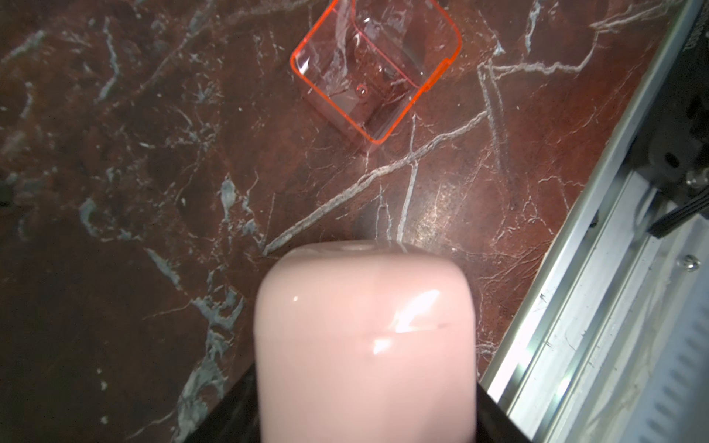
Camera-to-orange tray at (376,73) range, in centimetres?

14 cm

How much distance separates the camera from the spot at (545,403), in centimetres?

15 cm

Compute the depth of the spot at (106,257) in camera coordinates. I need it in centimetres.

12 cm

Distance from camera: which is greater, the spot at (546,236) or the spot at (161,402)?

The spot at (546,236)

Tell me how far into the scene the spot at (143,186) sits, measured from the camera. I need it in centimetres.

12 cm

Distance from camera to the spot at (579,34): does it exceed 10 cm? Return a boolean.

True

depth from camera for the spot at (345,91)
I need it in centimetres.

13 cm

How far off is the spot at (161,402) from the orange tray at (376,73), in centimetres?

19 cm

